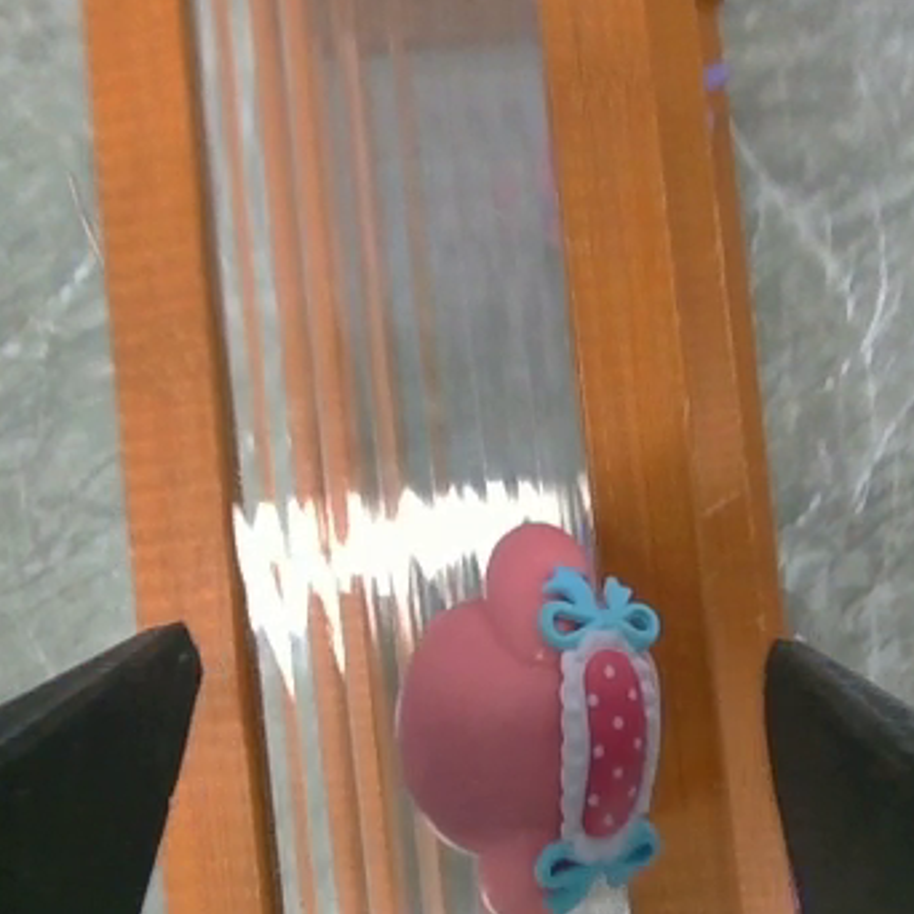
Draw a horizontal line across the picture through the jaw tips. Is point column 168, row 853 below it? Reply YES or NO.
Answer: YES.
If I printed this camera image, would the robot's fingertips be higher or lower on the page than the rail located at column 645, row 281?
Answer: Lower.
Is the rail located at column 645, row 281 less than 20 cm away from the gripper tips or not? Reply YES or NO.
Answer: YES.
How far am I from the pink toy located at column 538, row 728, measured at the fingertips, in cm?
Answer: 1.6
